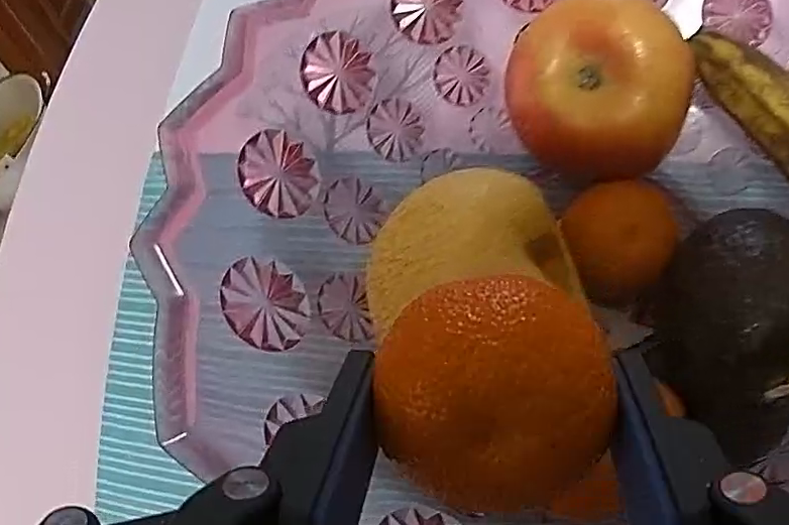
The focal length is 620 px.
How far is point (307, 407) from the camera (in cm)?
16.2
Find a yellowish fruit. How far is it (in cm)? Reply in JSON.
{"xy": [468, 223], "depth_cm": 15.8}
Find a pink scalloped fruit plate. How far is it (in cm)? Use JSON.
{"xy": [356, 86], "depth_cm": 21.1}
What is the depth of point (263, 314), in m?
0.168
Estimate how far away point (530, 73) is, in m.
0.194
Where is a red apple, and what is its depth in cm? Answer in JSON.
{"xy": [597, 73], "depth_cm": 18.7}
